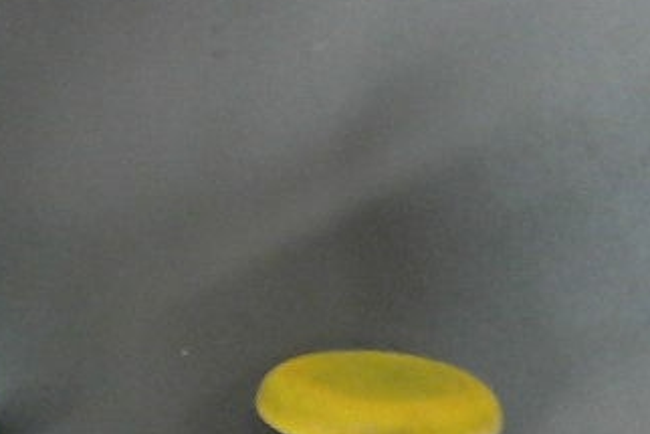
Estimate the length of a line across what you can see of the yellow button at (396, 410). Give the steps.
True span ≈ 3.9 cm
Endpoints: (256, 401), (500, 418)
Span in pixels = √((500 − 256)² + (418 − 401)²) = 245 px
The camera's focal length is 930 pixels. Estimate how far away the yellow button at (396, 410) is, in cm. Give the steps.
Depth = focal length × true span ÷ span in pixels = 930 × 3.9 ÷ 245 = 14.8 cm
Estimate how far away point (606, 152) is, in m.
0.181
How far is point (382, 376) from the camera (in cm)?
15.2
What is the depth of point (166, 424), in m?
0.176
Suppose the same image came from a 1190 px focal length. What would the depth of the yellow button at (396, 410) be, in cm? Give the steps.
Depth = focal length × true span ÷ span in pixels = 1190 × 3.9 ÷ 245 = 18.9 cm
